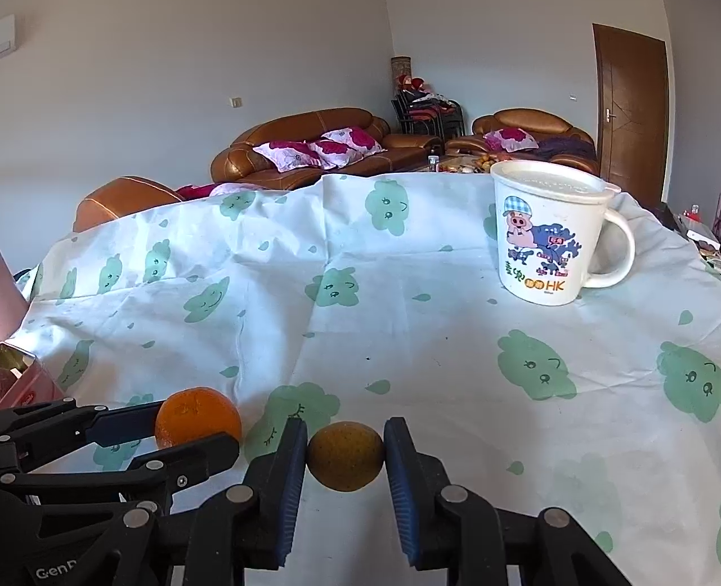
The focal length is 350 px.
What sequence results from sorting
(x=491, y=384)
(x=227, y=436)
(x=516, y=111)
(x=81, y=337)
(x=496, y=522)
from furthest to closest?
(x=516, y=111) → (x=81, y=337) → (x=491, y=384) → (x=227, y=436) → (x=496, y=522)

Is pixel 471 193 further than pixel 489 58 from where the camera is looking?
No

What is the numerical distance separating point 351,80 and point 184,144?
2.142 meters

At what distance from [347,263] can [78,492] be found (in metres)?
0.281

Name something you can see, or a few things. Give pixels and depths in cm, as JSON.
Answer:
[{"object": "smaller yellow-brown fruit", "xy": [345, 456], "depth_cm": 10.2}, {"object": "bench", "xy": [451, 345], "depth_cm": 21.7}]

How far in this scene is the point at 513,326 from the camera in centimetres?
22.9

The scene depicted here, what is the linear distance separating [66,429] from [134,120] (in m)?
2.716

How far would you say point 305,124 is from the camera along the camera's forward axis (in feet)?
9.454

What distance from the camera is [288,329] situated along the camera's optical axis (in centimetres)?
23.7

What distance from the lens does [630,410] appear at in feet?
0.483

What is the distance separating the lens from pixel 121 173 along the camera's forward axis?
195.7 centimetres

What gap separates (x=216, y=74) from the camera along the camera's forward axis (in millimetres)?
2304

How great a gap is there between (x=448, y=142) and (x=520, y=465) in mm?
3544

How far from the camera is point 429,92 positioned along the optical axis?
3.794 metres

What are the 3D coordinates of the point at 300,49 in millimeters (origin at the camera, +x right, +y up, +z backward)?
(-558, 2508, -2846)

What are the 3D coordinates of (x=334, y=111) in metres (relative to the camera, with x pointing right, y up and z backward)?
(-0.236, 1.859, -3.163)

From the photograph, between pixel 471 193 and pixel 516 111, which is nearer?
pixel 471 193

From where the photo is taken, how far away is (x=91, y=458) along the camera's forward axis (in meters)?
0.154
